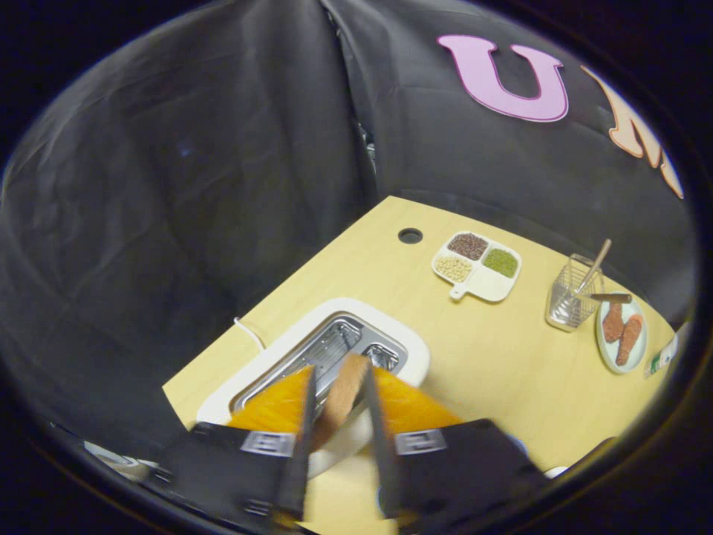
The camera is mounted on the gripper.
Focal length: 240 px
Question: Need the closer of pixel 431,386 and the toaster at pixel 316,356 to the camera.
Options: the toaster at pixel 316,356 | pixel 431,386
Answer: the toaster at pixel 316,356

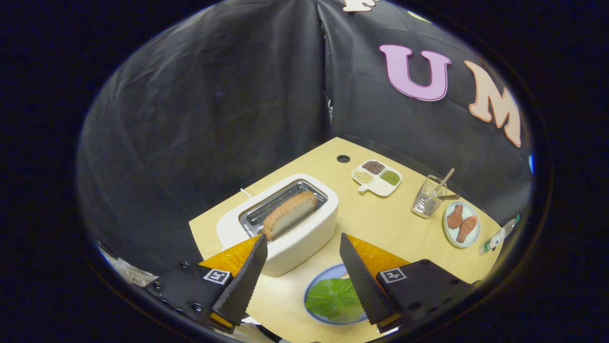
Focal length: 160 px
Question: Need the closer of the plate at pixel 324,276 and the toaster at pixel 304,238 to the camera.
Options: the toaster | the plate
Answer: the toaster

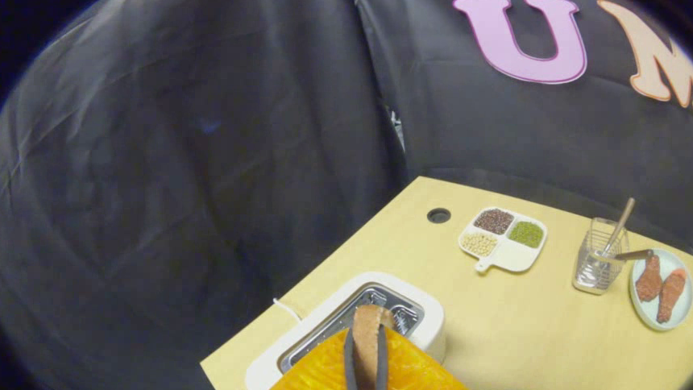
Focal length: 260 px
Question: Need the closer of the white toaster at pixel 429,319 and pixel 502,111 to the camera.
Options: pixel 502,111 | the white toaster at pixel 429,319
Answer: the white toaster at pixel 429,319

